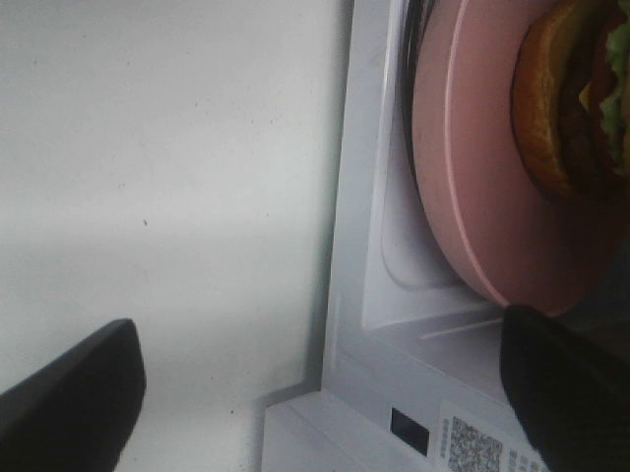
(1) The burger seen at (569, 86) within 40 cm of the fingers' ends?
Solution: yes
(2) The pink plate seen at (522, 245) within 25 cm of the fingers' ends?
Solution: yes
